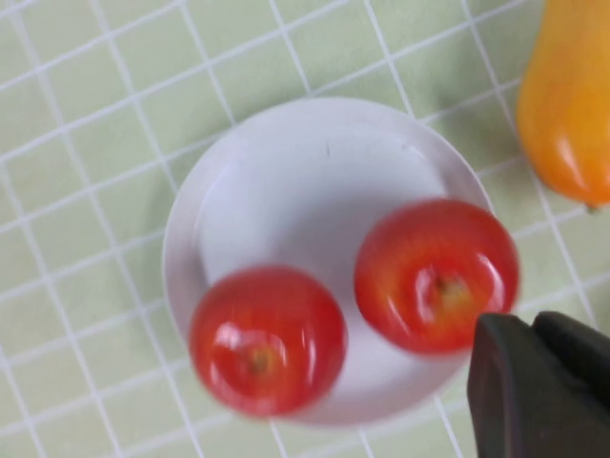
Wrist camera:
Depth to the white plate at [306, 181], please. Give it in cm. Round it.
Depth: 34 cm.

how far between the apples at [268, 338] and the white plate at [306, 181]
Give it in cm. Round it.
They're about 11 cm apart.

Work out which of pixel [110, 368] and the apples at [268, 338] is closer to the camera.
The apples at [268, 338] is in front.

closer one? pixel [256, 32] / the mango at [568, 105]
The mango at [568, 105].

If you stretched a string from pixel [427, 367] straight to the mango at [568, 105], how long would it be? Give it in cm. Round it.
Estimated: 16 cm.

From this vantage point, how far off is pixel [427, 367]? Give it in cm. Round it.
Roughly 33 cm from the viewpoint.

What's the camera's distance to pixel [58, 312]? Give it in cm. Round it.
37 cm or so.

What is the distance between the camera and pixel [440, 44]? Give it in cm. Round it.
It's roughly 32 cm from the lens.

